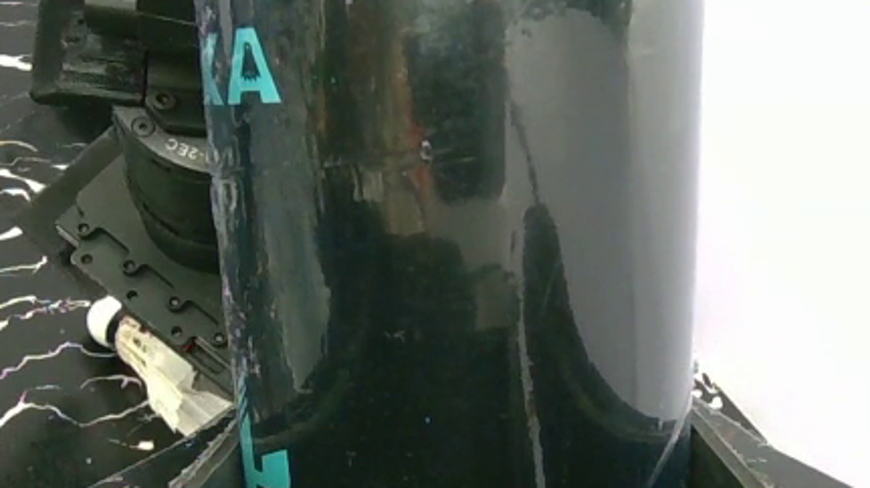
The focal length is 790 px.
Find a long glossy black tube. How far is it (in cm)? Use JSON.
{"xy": [449, 3], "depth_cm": 7.7}
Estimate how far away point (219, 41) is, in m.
0.087
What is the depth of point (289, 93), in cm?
8.1
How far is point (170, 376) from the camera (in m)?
0.362
